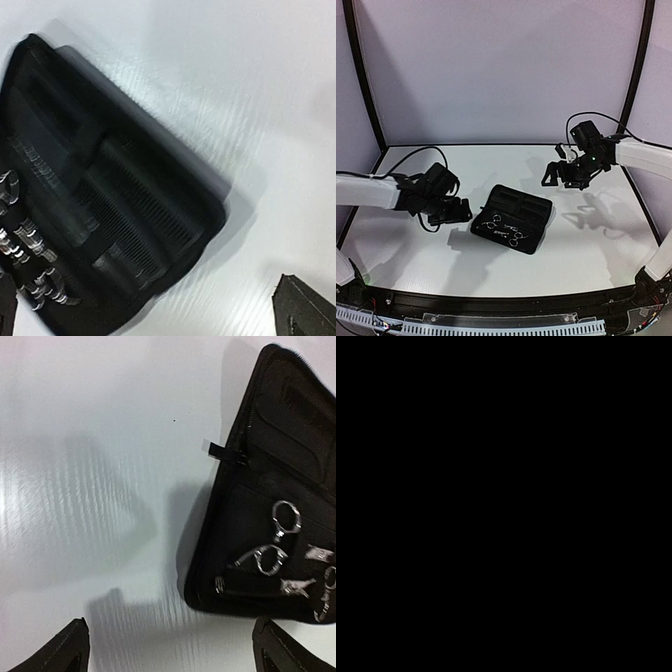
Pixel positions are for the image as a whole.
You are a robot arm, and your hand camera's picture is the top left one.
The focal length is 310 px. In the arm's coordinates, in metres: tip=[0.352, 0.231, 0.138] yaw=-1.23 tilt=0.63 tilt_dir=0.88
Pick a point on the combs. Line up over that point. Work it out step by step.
Combs: at (137, 226)
Going straight down, the gripper lands at: (202, 234)
Error right in the picture ~ -0.046 m
Error up in the picture ~ 0.002 m
Picture right, in the arm's axes = (cos(yaw), sin(yaw)) = (cos(-1.23), sin(-1.23)) = (0.334, -0.942)
Picture up, in the arm's axes = (-sin(yaw), cos(yaw)) = (0.942, 0.334)
Move = error right * picture right + error up * picture up = -0.046 * (0.334, -0.942) + 0.002 * (0.942, 0.334) = (-0.013, 0.044) m
Goal = tip + move = (0.352, 0.231) + (-0.013, 0.044) = (0.339, 0.275) m
Distance to move = sqrt((-0.013)**2 + 0.044**2) = 0.046 m
Lined up before the move (within 0.02 m)? 0.046 >= 0.02, so no
